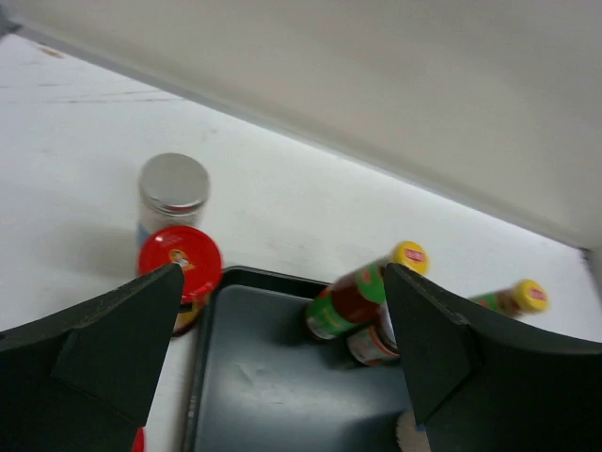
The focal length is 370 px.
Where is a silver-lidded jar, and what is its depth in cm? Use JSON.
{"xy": [174, 181], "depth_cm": 30.9}
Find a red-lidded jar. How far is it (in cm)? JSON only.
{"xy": [182, 245], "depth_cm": 29.8}
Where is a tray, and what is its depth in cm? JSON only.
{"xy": [275, 390], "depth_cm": 39.8}
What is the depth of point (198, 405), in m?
0.356
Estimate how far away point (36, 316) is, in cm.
35.0
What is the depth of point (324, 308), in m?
0.401
